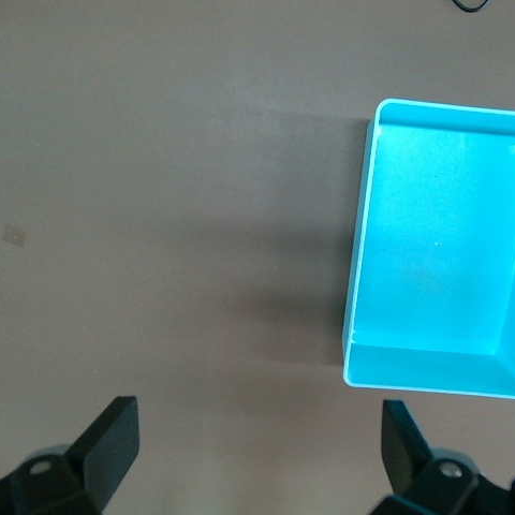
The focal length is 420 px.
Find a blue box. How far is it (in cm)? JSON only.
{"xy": [471, 247], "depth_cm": 54.9}
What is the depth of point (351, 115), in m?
0.517
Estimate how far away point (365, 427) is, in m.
0.606
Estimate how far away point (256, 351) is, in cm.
58.2
